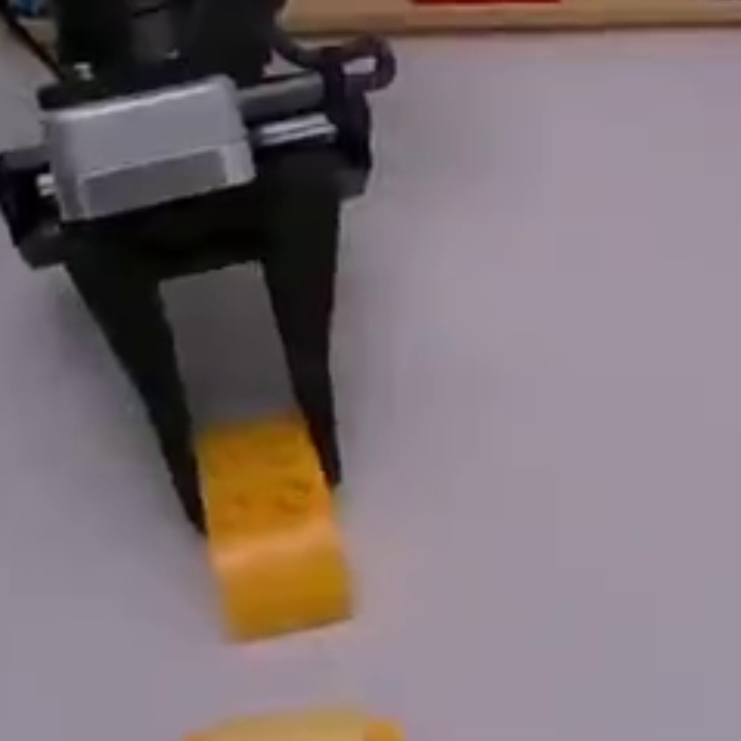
How much jaw opening does the held block seen at column 271, row 531 require? Roughly is fine. Spell it out. -> Three centimetres
Checking: how far is the held block seen at column 271, row 531 from my camera right now? Roughly is fine. Spell it out. -> Thirty centimetres
Quick question, how long is the held block seen at column 271, row 531? Roughly is fine. Spell it out. -> Five centimetres
